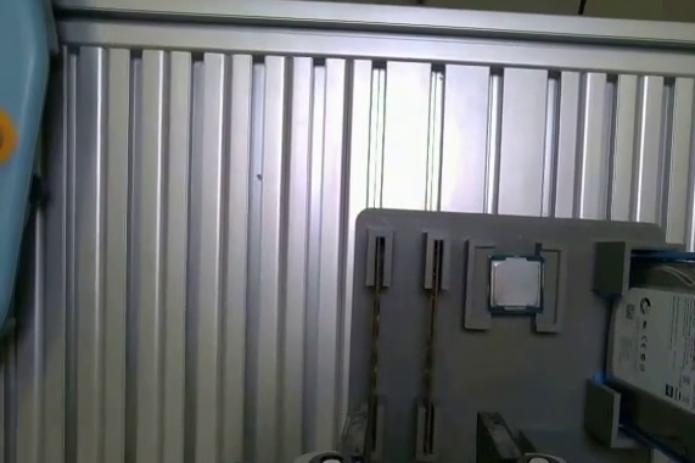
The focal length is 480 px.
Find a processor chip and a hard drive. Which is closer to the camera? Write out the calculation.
Processor chip: at (514, 283), depth ≈ 30.9 cm
Hard drive: at (688, 346), depth ≈ 24.2 cm
Depths: 24.2 < 30.9
Closer: hard drive
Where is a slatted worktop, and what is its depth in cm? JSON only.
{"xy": [184, 285], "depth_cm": 32.2}
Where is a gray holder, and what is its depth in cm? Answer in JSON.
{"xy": [487, 383], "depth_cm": 32.3}
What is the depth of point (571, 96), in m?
0.324
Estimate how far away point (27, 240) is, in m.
0.319
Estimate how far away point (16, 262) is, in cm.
29.3
